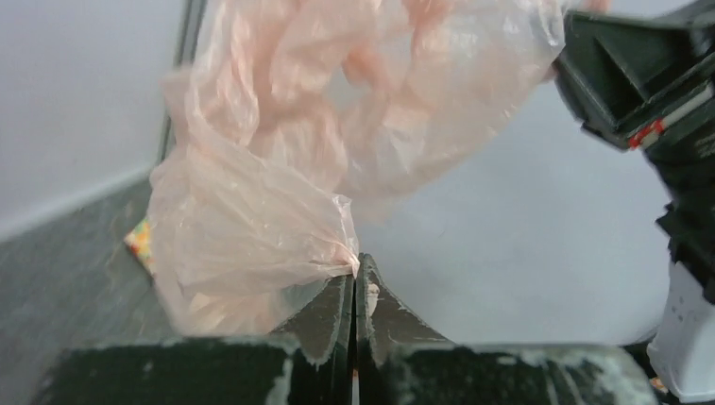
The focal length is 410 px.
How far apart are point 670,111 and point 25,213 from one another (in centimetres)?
88.0

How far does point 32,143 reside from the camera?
644 mm

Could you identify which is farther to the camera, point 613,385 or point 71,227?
point 71,227

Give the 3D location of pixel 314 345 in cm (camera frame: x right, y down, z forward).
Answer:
(-0.8, 2.5, 7.2)

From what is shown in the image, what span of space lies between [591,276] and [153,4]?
2.886 ft

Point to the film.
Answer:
(266, 202)

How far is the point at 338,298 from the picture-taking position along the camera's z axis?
0.100 meters

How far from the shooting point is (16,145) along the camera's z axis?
0.623 metres

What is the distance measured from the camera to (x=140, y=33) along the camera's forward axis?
2.328ft

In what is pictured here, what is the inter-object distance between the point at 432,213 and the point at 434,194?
0.039 m

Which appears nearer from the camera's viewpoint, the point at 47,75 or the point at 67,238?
the point at 47,75

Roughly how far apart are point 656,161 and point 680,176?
1.8cm

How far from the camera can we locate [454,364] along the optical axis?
0.104ft

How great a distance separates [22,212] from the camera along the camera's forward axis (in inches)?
27.08

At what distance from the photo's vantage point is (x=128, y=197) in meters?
0.830

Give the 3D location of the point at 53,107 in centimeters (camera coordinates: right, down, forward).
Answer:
(-47.8, -15.0, 64.1)

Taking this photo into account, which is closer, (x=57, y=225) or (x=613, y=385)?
(x=613, y=385)

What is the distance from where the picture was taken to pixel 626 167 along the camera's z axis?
60.2 centimetres
